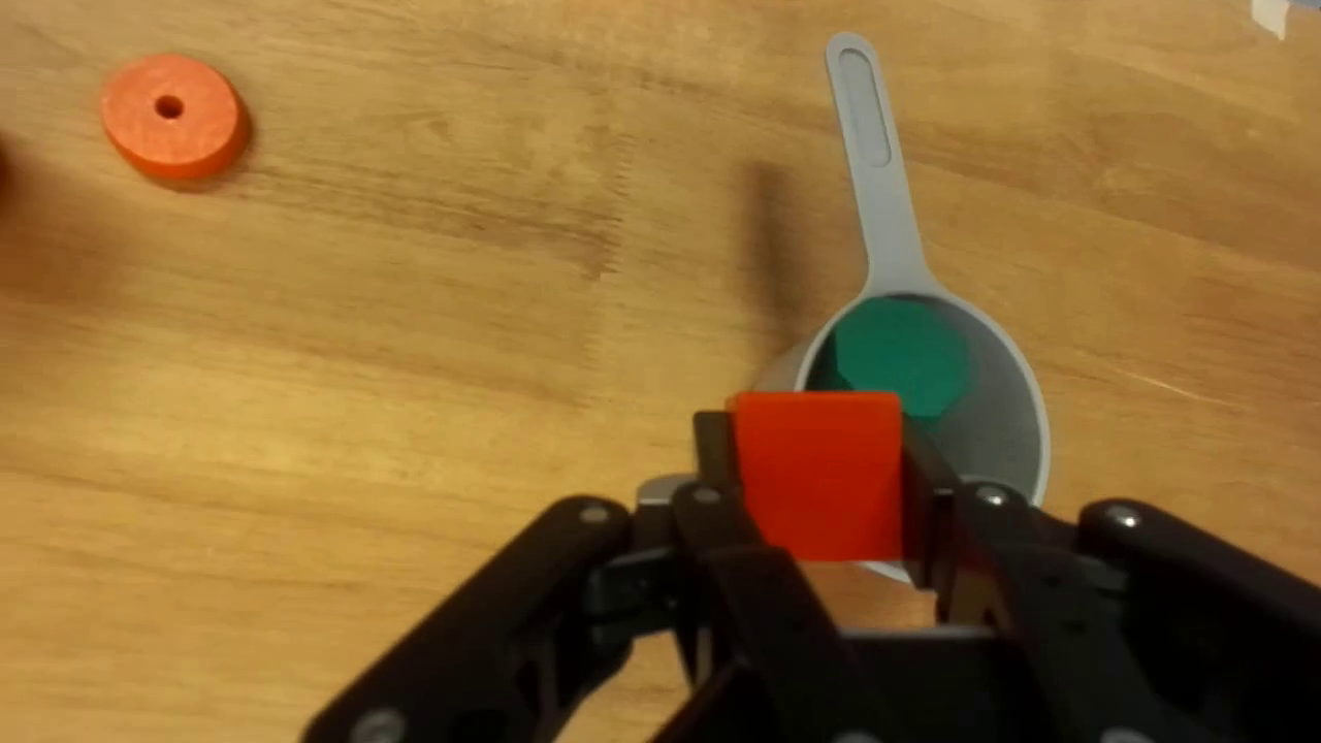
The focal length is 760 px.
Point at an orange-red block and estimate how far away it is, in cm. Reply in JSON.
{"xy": [818, 440], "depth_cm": 14.7}
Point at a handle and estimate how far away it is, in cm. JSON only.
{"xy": [892, 240], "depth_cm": 22.8}
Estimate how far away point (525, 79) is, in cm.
26.6
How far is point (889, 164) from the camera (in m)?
0.233
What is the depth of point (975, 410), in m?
0.246
